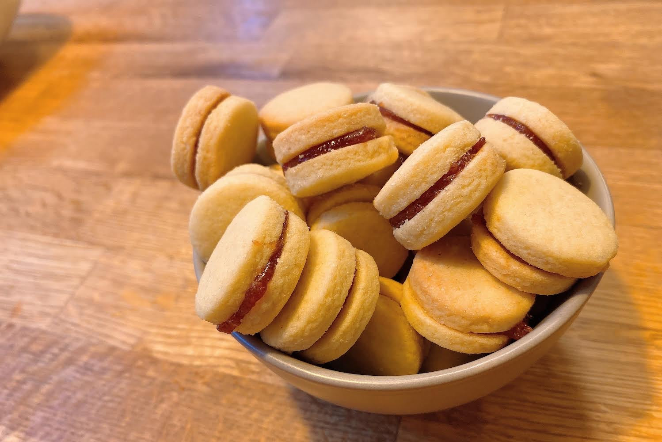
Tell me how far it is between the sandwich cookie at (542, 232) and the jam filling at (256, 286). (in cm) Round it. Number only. 9
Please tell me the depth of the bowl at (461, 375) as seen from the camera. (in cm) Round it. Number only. 22
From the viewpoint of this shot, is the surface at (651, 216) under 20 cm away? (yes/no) No
